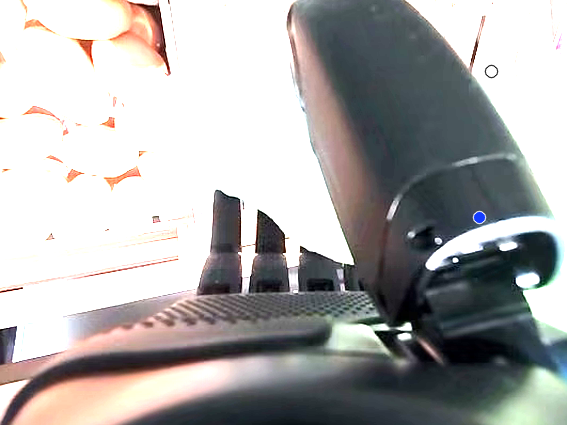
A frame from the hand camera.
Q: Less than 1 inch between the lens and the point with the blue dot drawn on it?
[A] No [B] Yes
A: [A]
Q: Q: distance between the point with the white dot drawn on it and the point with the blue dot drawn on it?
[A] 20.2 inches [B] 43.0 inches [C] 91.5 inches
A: [A]
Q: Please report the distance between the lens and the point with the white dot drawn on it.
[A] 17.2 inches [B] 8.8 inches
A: [A]
